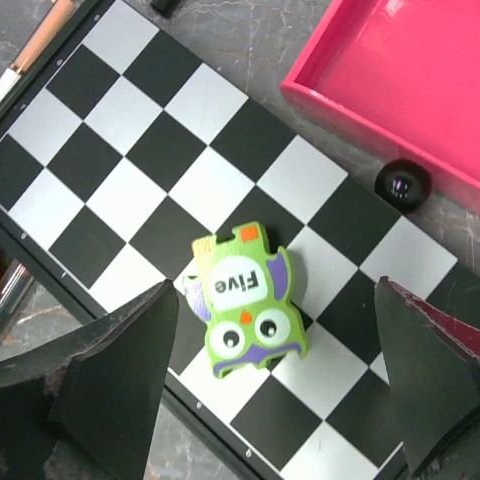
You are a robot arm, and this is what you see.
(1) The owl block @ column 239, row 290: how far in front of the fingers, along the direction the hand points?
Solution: 3.4 centimeters
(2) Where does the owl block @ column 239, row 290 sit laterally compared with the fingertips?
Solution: 1.8 centimeters to the left
